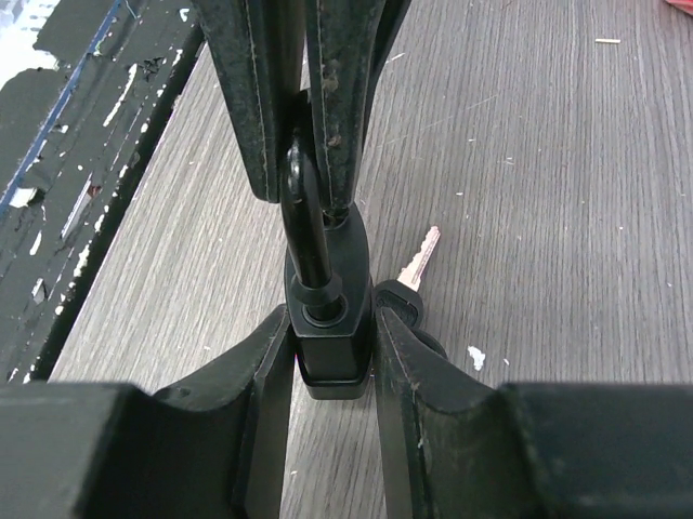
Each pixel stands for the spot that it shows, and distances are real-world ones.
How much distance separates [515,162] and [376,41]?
0.157 m

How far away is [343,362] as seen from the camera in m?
0.125

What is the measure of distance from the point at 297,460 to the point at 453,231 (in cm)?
12.7

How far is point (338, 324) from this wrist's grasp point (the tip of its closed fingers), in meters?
0.034

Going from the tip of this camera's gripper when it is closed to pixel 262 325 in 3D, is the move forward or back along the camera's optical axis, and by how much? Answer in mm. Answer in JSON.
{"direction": "back", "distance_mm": 29}

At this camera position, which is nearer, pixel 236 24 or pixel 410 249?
pixel 236 24

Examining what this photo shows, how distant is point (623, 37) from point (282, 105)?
268mm

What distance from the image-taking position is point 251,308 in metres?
0.203

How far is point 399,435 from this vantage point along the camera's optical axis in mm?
67

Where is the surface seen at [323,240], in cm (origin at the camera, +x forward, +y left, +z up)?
(9.5, 0.4, 0.5)

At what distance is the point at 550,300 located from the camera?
19.4 cm

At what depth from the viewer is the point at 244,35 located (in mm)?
65

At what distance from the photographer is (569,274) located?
0.198 metres

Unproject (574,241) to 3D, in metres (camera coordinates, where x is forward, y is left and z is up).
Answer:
(0.204, -0.113, 0.011)

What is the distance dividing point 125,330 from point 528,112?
24.0 cm

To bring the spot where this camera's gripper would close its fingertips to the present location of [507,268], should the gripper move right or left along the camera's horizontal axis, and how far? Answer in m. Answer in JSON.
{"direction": "right", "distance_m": 0.081}

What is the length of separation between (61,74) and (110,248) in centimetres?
13.3

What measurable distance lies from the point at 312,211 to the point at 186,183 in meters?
0.168

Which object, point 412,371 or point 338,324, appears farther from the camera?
point 338,324

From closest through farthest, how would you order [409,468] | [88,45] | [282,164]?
[409,468], [282,164], [88,45]

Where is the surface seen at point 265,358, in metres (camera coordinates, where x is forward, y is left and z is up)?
(0.095, 0.017, -0.021)

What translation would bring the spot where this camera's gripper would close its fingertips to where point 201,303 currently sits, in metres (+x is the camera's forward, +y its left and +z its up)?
(0.056, 0.065, -0.001)

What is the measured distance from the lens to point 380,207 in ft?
0.716

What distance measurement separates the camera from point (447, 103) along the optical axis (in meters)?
0.239

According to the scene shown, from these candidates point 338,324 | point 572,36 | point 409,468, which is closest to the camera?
point 409,468

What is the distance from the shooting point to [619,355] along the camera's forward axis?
0.183 m

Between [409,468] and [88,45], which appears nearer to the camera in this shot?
[409,468]
